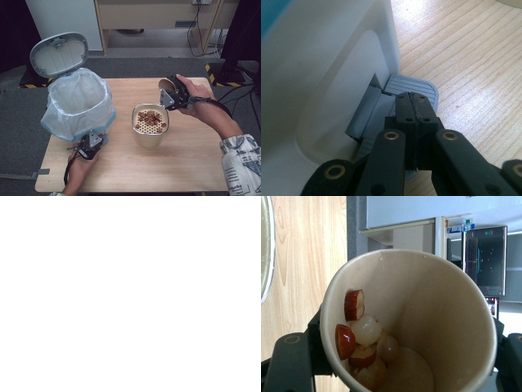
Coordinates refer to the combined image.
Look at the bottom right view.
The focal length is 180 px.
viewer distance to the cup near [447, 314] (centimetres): 10
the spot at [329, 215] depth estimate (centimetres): 40
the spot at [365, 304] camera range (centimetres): 12
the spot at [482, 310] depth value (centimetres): 8
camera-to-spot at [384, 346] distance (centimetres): 12
